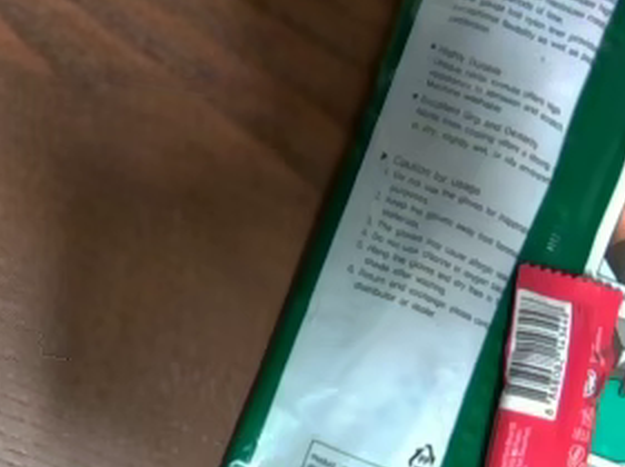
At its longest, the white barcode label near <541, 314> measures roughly 3.2 cm.
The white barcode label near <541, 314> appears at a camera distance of 19.5 cm.
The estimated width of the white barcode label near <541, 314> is 1.5 cm.
